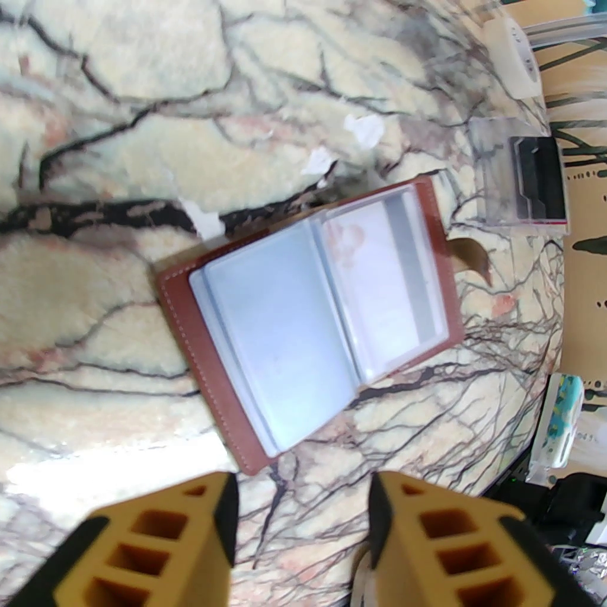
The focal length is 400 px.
[request] Operator question: is the card holder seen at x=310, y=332 to the gripper's left in this view?
[reply] no
[request] In the approach direction, what's the distance between the fingertips and the card holder?
[reply] The gripper's remaining advance to be level with the card holder is 9.5 centimetres.
